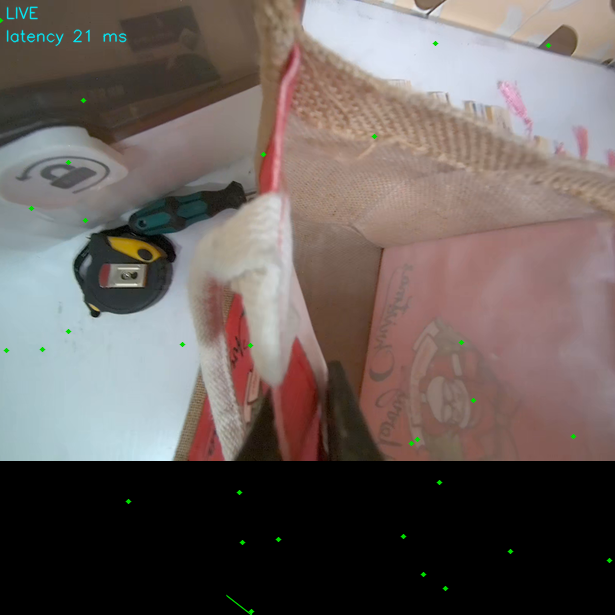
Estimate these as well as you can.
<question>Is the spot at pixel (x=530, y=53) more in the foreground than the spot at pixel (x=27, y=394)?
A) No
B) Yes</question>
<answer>A) No</answer>
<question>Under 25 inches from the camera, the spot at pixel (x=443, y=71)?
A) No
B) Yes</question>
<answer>B) Yes</answer>
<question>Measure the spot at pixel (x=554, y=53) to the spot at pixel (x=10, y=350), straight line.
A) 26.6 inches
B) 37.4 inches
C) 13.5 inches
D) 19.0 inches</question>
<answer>B) 37.4 inches</answer>
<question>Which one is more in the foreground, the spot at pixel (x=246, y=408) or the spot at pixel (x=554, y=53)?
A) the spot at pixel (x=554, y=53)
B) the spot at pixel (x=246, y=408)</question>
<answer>B) the spot at pixel (x=246, y=408)</answer>
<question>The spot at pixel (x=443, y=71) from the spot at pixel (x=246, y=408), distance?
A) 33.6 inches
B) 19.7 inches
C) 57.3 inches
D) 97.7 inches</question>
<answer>B) 19.7 inches</answer>
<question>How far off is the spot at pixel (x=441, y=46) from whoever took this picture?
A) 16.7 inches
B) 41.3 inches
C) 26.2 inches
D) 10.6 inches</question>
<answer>A) 16.7 inches</answer>
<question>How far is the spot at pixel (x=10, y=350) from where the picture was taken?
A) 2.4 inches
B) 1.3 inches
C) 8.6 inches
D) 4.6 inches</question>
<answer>C) 8.6 inches</answer>
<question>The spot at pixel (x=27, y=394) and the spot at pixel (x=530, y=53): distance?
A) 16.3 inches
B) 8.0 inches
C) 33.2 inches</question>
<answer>C) 33.2 inches</answer>
